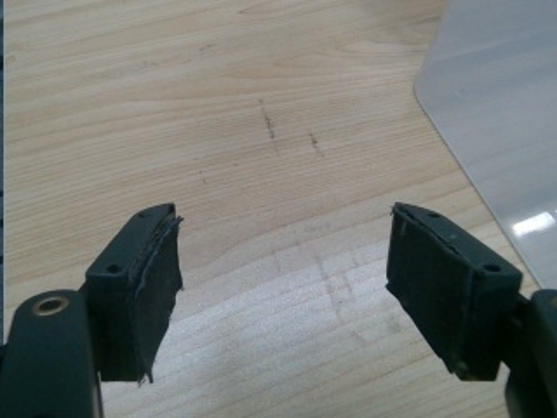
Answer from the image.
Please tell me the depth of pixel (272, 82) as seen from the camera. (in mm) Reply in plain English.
229 mm from the camera.
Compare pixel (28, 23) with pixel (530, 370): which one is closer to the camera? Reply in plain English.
It's pixel (530, 370).
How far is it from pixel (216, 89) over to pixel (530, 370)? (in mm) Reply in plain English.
Straight line: 203 mm.
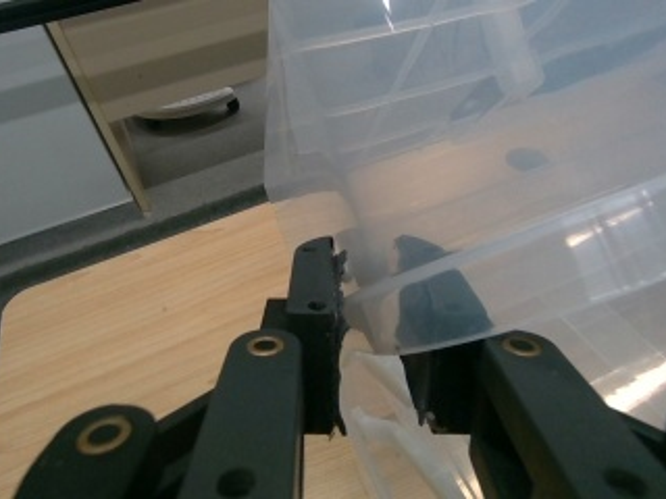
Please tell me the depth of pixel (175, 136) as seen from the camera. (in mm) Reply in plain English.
1817 mm from the camera.
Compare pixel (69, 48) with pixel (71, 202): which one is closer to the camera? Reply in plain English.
It's pixel (69, 48).
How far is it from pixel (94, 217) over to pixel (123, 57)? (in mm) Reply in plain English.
Straight line: 499 mm.
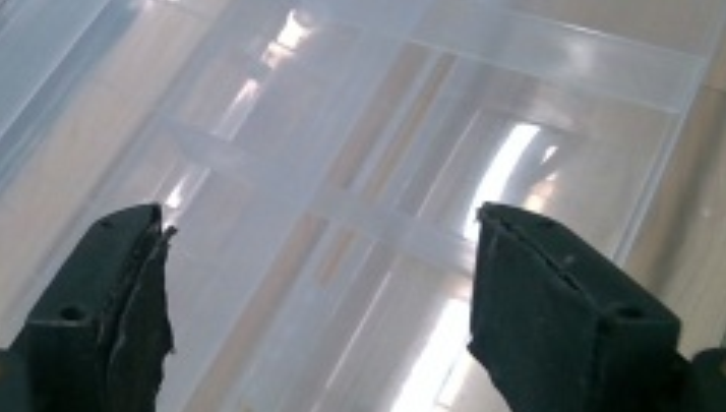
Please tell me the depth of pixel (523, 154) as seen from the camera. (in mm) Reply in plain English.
375 mm from the camera.
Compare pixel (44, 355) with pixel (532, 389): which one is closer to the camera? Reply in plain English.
It's pixel (44, 355).
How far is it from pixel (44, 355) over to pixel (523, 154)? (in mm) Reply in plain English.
Straight line: 333 mm.
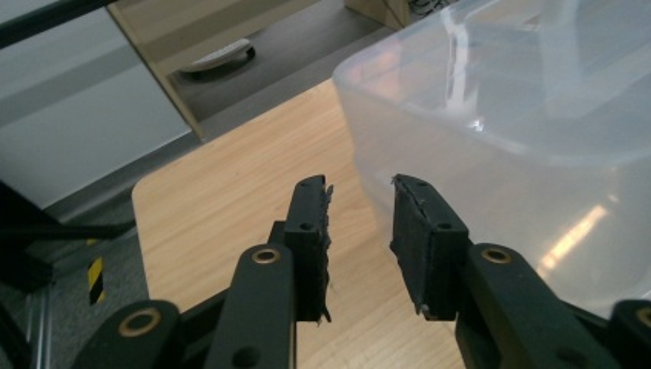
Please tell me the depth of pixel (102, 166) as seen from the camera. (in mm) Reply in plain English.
1376 mm from the camera.
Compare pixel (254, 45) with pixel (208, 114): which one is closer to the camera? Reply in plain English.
It's pixel (208, 114).
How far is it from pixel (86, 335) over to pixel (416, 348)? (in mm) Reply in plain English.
Straight line: 1159 mm.
